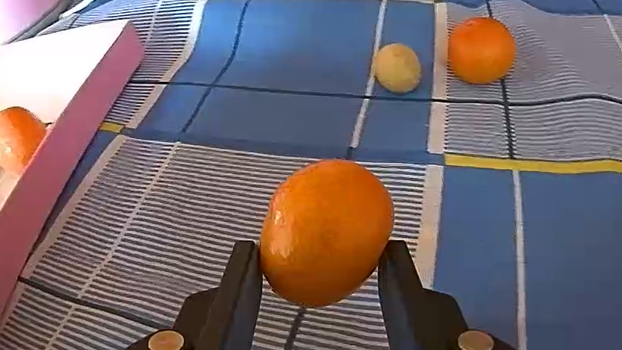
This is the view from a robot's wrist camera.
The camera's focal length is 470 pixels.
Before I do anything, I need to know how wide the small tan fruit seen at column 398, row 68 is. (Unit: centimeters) 2.8cm
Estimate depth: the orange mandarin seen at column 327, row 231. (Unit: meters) 0.107m
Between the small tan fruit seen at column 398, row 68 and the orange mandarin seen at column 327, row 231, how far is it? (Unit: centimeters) 16.0cm
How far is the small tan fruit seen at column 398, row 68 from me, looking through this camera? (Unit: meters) 0.251m
